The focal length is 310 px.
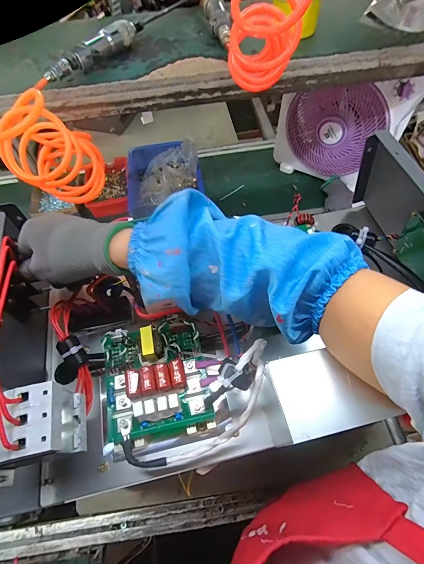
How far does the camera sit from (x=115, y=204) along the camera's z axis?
2.915ft

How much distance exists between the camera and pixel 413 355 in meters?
0.200

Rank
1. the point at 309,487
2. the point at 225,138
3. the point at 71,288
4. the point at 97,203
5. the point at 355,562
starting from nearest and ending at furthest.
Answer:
the point at 355,562, the point at 309,487, the point at 71,288, the point at 97,203, the point at 225,138

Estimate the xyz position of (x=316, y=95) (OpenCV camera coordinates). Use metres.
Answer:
(0.275, -0.491, 0.809)

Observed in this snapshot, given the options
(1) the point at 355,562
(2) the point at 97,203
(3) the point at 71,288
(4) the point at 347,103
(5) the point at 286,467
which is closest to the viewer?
(1) the point at 355,562

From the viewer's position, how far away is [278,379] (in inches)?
10.94

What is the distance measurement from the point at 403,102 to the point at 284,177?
1.163ft

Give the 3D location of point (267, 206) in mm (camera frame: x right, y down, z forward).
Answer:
(164, -224, 916)

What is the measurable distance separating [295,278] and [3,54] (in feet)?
2.533

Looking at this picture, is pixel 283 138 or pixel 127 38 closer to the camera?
pixel 127 38

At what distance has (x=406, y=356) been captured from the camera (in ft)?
0.673

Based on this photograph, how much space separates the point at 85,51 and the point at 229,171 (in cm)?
54.8

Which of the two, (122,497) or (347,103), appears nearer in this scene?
(122,497)

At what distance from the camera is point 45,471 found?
33.6 cm

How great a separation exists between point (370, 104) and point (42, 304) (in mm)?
842

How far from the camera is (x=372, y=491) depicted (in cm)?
23.8

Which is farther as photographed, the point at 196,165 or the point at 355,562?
the point at 196,165

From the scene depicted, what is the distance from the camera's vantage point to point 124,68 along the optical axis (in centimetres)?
57.6

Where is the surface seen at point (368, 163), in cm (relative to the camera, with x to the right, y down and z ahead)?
(21.7, -16.4, 42.8)

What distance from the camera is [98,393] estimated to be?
385 millimetres

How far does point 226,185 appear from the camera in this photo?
38.66 inches

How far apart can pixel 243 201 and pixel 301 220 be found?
0.497 m

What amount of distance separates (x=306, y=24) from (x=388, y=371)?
0.694 meters
